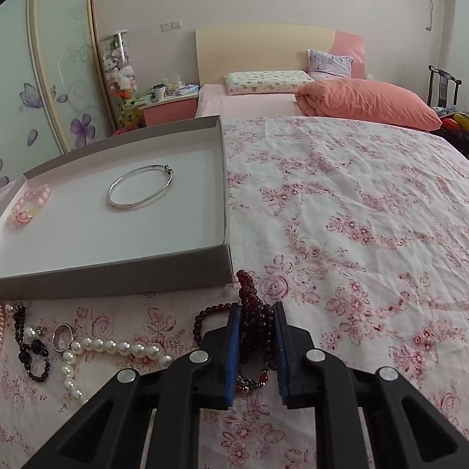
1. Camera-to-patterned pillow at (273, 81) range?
~1357 millimeters
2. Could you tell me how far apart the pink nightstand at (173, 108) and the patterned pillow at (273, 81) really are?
~775 millimeters
